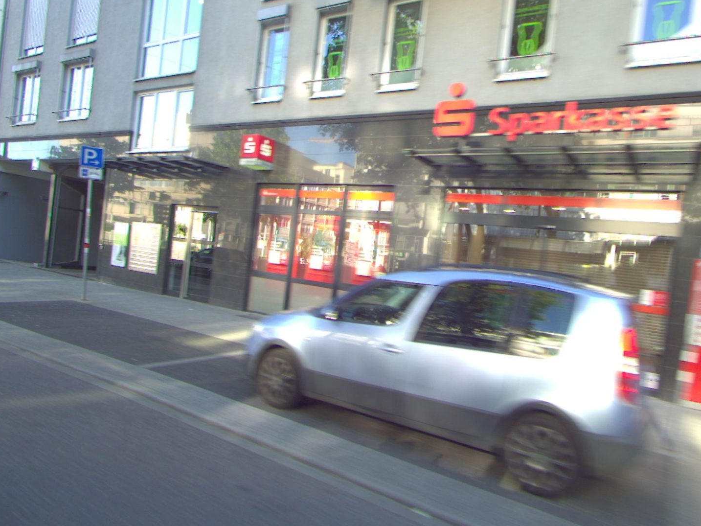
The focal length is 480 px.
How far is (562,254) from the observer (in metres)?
13.5

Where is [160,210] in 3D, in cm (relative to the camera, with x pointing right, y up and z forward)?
(-504, 134, 1357)

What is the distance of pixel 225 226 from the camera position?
12.1 meters

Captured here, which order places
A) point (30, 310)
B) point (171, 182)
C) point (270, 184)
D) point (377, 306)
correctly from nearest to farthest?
point (377, 306) → point (30, 310) → point (270, 184) → point (171, 182)

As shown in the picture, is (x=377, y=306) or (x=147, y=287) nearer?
(x=377, y=306)

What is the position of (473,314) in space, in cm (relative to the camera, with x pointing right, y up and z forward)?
(105, -42, 400)

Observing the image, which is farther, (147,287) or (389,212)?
(147,287)

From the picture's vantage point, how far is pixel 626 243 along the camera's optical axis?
41.0 feet

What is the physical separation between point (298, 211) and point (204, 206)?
3057 millimetres

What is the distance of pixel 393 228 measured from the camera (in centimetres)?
935

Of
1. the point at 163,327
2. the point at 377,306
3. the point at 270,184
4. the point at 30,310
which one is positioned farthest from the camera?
the point at 270,184

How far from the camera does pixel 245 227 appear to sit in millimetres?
11696

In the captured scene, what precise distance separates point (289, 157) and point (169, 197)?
424cm

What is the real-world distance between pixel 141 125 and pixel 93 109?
2.08m

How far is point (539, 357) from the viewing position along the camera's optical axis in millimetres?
3428

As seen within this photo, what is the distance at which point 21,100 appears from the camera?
62.2 feet

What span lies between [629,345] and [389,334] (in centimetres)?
192

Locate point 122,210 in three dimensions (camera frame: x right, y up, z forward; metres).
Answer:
(-6.50, 1.43, 14.64)

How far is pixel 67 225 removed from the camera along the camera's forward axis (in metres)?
18.6

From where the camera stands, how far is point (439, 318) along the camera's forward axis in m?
4.08

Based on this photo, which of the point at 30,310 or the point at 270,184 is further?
the point at 270,184

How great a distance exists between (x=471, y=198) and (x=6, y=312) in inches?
330

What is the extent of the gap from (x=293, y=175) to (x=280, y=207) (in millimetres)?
776
